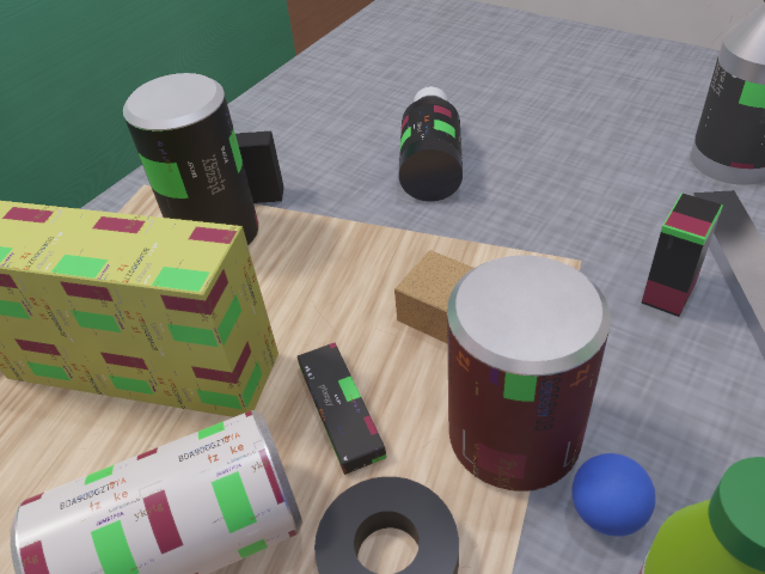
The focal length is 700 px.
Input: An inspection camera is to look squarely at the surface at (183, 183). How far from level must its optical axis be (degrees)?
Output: 0 degrees.
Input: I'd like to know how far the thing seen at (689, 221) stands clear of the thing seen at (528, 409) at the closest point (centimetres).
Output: 9.9 centimetres.
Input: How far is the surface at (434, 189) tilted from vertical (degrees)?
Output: 0 degrees.
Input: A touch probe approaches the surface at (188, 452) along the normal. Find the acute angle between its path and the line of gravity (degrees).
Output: 14 degrees.
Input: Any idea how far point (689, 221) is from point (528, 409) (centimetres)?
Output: 17.7 centimetres.
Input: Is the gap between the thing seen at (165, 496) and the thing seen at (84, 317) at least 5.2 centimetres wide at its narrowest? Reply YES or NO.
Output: NO.
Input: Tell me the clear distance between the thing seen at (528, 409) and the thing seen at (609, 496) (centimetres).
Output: 0.7 centimetres.
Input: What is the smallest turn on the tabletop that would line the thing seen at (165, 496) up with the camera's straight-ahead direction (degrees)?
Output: 71 degrees.
